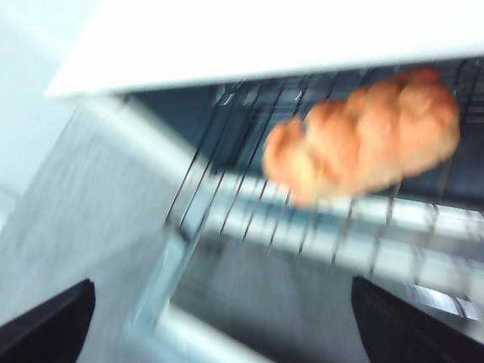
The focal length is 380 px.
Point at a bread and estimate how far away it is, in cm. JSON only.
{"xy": [395, 128], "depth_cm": 19.3}
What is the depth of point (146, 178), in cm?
50.8
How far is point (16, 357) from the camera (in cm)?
8.3
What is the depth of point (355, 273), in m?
0.291
